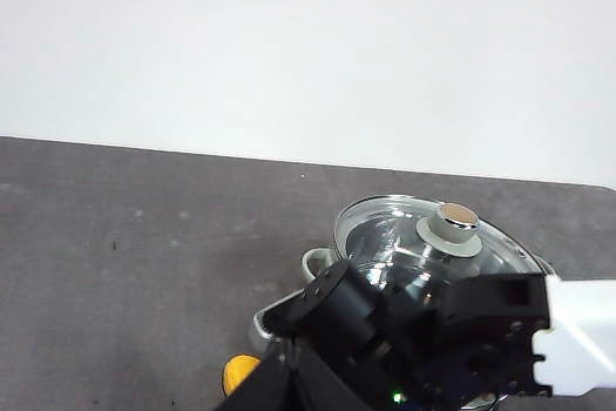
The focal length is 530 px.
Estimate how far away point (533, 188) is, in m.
1.099
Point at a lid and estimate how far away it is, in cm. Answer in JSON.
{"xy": [411, 249], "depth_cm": 64.8}
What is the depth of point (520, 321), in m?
0.316
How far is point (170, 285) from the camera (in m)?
0.658
